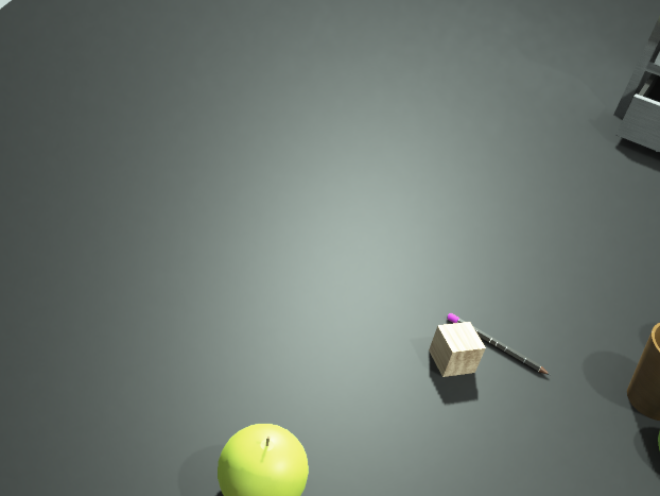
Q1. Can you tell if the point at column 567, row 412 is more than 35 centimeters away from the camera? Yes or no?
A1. Yes.

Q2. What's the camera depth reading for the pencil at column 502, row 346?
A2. 74.7 centimeters.

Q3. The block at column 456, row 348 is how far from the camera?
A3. 68.9 centimeters.

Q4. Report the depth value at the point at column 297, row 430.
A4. 62.6 centimeters.

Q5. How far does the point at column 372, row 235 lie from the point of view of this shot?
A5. 88.1 centimeters.

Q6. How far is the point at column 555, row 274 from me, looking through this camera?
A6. 87.7 centimeters.

